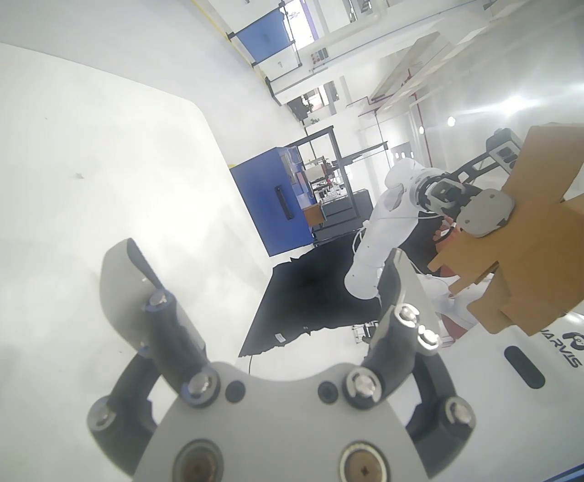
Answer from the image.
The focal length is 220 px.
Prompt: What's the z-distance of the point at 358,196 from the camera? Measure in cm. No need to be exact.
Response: 449

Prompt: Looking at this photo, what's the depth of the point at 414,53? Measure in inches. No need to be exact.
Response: 214

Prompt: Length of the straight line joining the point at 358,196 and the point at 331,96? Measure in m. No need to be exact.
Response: 4.10

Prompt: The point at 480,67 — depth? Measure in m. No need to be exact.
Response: 4.28

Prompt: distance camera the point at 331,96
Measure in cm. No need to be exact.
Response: 660

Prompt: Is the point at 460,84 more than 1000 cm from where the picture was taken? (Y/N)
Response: N

